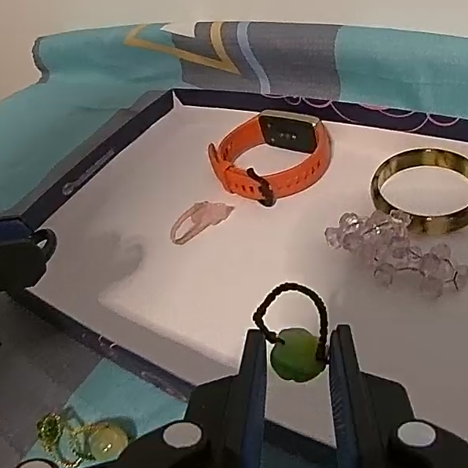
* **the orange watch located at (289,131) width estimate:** 7 cm
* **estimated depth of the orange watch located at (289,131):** 29 cm
